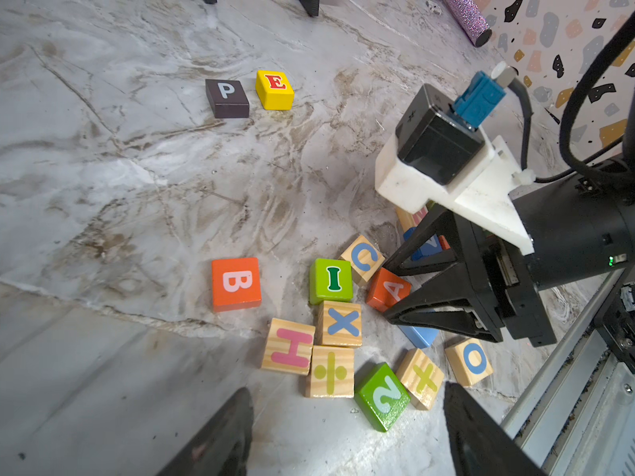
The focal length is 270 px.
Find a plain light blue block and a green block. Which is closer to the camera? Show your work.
Plain light blue block: pixel (421, 336), depth ≈ 21.5 cm
Green block: pixel (381, 395), depth ≈ 18.1 cm
Compare the depths: 18.1 < 21.5
Closer to the camera: green block
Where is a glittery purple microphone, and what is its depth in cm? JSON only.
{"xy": [479, 23], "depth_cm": 55.4}
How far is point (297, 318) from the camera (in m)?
0.196
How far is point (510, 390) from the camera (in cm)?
24.4
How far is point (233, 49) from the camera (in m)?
0.286
